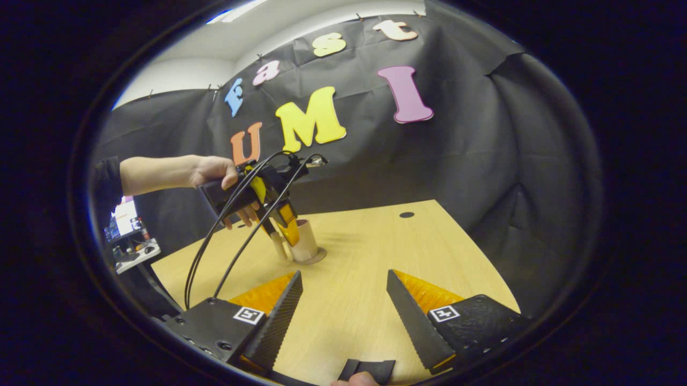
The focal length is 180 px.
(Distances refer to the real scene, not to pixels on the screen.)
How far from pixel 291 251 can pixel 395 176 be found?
0.492 metres

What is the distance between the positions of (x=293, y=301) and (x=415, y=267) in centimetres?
25.4

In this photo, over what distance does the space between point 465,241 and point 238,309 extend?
41.9cm

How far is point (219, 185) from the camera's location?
0.233 meters

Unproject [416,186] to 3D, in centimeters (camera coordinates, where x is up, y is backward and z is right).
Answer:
(5.3, -64.6, 28.4)

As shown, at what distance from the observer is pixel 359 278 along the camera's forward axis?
0.958 ft

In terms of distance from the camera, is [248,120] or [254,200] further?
[248,120]

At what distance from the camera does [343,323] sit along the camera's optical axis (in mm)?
184

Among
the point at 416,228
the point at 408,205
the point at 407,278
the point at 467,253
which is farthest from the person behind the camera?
the point at 408,205

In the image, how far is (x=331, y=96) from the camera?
0.648 m

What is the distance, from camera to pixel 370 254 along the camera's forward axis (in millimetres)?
371

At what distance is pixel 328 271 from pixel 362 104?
674 mm

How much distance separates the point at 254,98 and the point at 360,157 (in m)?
0.868

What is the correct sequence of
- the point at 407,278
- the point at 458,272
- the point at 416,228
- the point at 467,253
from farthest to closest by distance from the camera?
the point at 416,228 > the point at 467,253 > the point at 458,272 > the point at 407,278

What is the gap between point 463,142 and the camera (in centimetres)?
51.4

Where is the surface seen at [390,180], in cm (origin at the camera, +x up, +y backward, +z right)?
(8.2, -67.2, 18.0)

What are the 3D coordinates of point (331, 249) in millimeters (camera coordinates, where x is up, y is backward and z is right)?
(-152, -436, -37)

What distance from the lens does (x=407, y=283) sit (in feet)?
0.369

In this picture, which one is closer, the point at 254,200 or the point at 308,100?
the point at 254,200

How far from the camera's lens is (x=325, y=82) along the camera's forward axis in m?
0.645

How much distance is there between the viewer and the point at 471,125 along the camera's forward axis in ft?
1.565

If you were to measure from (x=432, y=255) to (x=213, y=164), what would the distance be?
1.518ft
